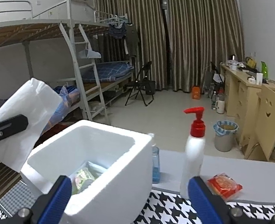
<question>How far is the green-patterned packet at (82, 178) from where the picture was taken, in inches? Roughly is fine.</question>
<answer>12 inches</answer>
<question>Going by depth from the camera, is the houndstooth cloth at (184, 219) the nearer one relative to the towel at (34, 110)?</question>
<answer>no</answer>
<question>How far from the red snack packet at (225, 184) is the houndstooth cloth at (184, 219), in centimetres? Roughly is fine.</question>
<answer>13 centimetres</answer>
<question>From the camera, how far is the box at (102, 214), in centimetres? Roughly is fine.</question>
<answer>18 centimetres</answer>
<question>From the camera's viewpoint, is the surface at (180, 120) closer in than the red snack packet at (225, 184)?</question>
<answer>no</answer>
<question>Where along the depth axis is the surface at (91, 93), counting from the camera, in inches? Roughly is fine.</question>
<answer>90 inches</answer>
